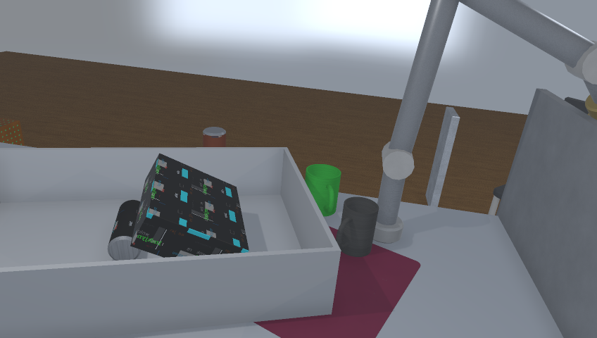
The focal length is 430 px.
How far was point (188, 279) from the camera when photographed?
0.579m

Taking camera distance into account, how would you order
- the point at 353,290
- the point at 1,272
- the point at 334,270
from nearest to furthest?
the point at 1,272 < the point at 334,270 < the point at 353,290

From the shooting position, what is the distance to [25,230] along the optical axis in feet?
2.596

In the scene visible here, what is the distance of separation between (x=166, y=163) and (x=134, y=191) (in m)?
0.218

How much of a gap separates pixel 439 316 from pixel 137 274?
464 millimetres

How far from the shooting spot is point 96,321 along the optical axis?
57.5 cm

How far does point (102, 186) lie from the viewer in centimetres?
90.3

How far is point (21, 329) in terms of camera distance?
1.819 ft

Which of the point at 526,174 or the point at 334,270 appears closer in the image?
the point at 334,270

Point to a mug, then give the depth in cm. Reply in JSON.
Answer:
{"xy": [357, 226], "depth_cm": 78.2}

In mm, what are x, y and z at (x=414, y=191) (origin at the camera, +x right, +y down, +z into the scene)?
(781, 149, 2873)

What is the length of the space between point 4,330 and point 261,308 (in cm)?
33.4

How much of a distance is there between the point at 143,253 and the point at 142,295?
0.652 feet

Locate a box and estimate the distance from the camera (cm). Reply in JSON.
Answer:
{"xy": [188, 213], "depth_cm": 64.2}

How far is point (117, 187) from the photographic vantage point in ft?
2.991

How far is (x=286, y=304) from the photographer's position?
637mm

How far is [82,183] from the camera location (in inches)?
35.07

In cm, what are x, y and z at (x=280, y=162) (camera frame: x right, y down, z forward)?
(-4.1, -1.5, 97.1)

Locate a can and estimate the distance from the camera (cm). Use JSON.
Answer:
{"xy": [124, 232], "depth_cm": 72.1}

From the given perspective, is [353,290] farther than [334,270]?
Yes
